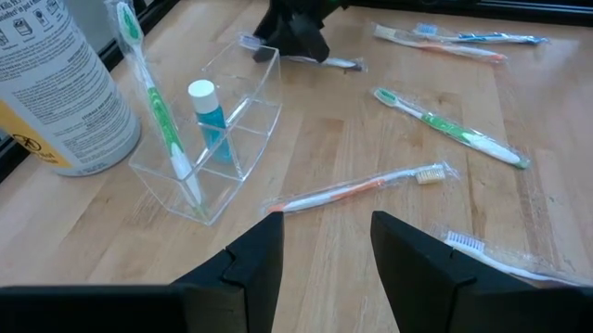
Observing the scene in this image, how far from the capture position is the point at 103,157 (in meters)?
0.318

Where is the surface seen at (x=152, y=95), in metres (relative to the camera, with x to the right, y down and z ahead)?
(-0.121, -0.060, 0.252)

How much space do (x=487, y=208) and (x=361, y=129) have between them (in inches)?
6.04

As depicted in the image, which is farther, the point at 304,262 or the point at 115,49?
the point at 115,49

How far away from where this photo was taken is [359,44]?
1.508 ft

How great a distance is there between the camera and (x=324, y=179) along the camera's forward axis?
31.5 cm

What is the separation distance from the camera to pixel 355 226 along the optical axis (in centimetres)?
28.2

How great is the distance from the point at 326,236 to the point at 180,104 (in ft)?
0.847

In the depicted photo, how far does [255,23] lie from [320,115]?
24.2cm

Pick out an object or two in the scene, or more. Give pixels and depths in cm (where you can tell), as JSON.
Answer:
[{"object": "blue white-capped tube", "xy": [208, 120], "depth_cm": 27.1}, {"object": "clear container", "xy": [212, 147]}, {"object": "green toothbrush", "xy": [158, 120], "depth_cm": 25.8}]

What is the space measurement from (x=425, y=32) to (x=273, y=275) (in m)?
0.489

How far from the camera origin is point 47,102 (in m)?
0.253

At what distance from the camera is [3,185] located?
0.324 metres

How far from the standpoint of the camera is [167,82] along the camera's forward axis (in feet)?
1.383

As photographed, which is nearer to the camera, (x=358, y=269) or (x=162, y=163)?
(x=358, y=269)

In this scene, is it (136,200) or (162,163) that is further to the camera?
(162,163)

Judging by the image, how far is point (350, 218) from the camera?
288 millimetres

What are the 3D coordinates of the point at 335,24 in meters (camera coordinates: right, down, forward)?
(0.064, -0.234, 0.494)
